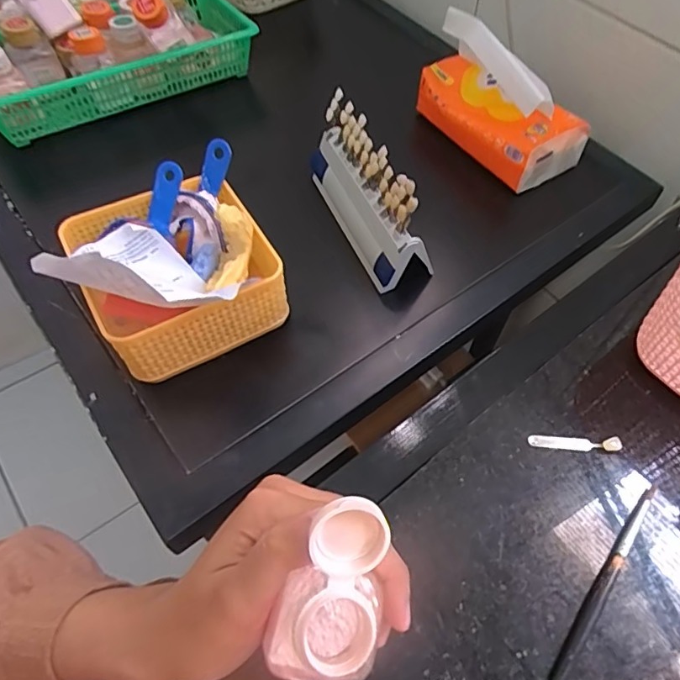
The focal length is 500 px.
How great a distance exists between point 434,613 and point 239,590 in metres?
0.110

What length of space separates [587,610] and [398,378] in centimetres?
21.1

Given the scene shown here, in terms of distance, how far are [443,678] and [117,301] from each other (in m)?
0.332

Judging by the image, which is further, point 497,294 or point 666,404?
point 497,294

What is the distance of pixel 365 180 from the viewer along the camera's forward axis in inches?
18.34

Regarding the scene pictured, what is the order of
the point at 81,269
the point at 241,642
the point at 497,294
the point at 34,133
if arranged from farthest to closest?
the point at 34,133
the point at 497,294
the point at 81,269
the point at 241,642

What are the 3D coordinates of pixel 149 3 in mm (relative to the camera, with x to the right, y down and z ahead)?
(-194, -352, 555)

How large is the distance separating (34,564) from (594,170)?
0.626 meters

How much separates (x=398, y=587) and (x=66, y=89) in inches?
23.59

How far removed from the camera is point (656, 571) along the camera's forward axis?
0.846ft

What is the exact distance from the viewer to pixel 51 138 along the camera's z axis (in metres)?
0.614

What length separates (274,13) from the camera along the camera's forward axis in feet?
2.575

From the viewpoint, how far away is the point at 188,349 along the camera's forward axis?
400 millimetres

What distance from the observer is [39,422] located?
4.386ft

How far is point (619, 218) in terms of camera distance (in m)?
0.520

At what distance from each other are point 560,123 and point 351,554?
0.496 m

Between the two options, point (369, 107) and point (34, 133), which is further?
point (369, 107)

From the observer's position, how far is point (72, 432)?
4.431 ft

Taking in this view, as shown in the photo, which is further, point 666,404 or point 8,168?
point 8,168

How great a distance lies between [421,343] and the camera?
0.422 meters

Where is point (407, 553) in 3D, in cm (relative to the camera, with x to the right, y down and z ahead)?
(3.8, 11.4, 26.8)

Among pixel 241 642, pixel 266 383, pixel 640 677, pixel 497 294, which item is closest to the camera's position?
pixel 241 642

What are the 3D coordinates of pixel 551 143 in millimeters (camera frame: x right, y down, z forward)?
(224, -206, 501)
